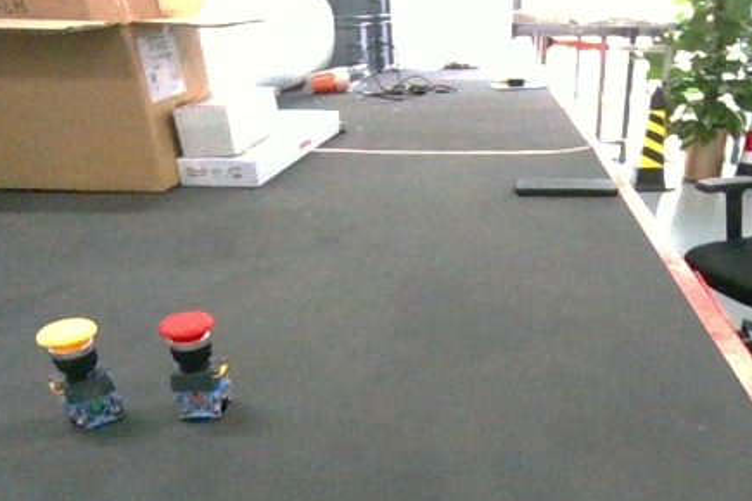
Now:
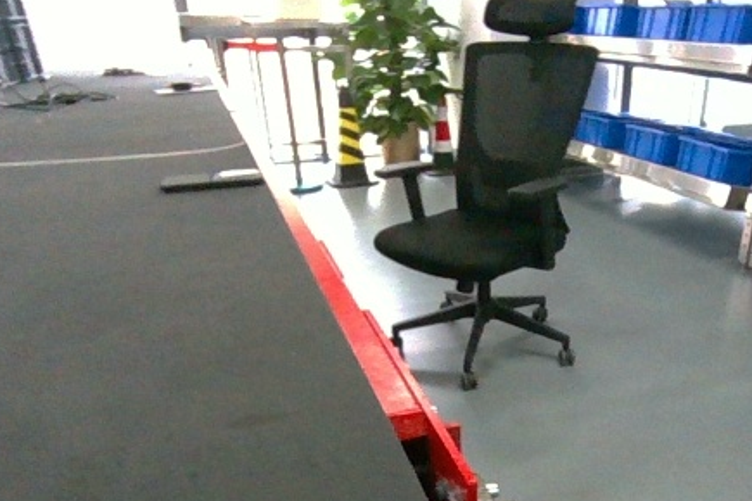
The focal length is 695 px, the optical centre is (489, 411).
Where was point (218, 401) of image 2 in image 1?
[622, 479]
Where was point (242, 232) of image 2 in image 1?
[606, 252]
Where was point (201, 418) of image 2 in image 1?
[606, 500]
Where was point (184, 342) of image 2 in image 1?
[566, 385]
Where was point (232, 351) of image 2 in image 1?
[623, 408]
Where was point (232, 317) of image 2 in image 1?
[614, 360]
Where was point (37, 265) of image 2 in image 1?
[408, 263]
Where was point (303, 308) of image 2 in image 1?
[693, 362]
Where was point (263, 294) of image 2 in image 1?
[643, 335]
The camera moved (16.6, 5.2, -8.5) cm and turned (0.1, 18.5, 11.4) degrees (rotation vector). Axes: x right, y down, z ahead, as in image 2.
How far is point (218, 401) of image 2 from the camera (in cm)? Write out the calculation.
Match in image 1: (622, 479)
Lens distortion: small
With the camera's turn undone = (622, 479) rotated by (-0.1, -18.5, -11.4) degrees = (408, 474)
Disparity in x = 408 - 218 = 190 px
Pixels from centre = 408 - 489 = -81 px
Depth = (focal length * move right - pixels from centre * move ahead) / disparity = (695 * 16.6 - (-81) * (-8.5)) / 190 = (11537 - 688.5) / 190 = 10848.5 / 190 = 57.1 cm
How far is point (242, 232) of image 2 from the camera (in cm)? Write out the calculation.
Match in image 1: (606, 252)
Lens distortion: small
With the camera's turn undone = (606, 252) rotated by (-0.1, -18.5, -11.4) degrees = (347, 255)
Disparity in x = 347 - 242 = 105 px
Pixels from centre = 347 - 489 = -142 px
Depth = (focal length * move right - pixels from centre * move ahead) / disparity = (695 * 16.6 - (-142) * (-8.5)) / 105 = (11537 - 1207) / 105 = 10330 / 105 = 98.4 cm
